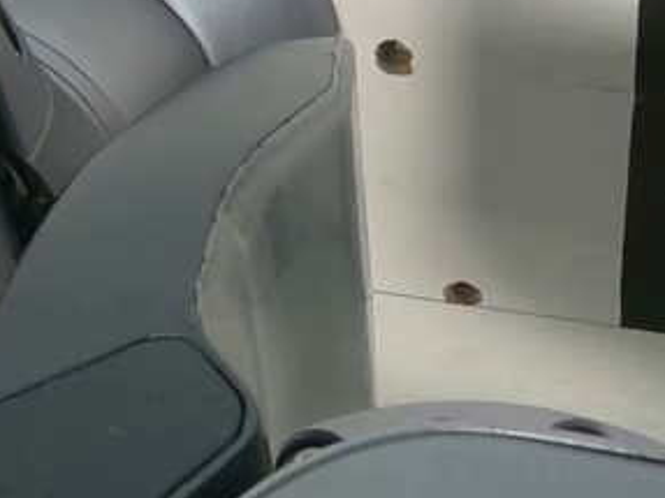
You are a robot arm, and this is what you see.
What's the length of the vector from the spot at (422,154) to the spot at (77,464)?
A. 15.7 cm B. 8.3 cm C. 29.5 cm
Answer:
A.
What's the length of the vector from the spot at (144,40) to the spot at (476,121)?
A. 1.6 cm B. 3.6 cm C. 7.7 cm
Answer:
C.
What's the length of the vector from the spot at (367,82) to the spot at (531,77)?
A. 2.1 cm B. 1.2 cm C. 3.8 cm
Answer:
C.
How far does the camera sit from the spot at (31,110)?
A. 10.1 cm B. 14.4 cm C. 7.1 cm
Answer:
B.
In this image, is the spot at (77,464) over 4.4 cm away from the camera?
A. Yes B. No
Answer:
A.
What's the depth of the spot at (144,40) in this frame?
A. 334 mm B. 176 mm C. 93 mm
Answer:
B.
